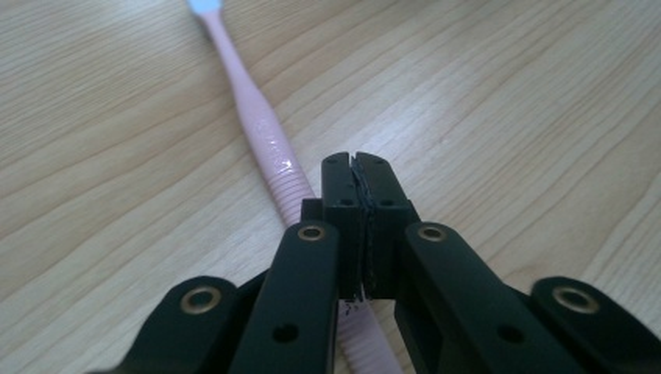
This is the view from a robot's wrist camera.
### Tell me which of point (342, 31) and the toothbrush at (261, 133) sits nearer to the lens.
the toothbrush at (261, 133)

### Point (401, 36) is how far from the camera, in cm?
15.4 centimetres

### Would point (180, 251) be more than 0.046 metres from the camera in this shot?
yes

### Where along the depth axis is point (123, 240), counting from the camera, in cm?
11.2 centimetres

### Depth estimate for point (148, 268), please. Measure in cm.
10.9 centimetres

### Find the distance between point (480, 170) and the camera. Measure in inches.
5.1 inches

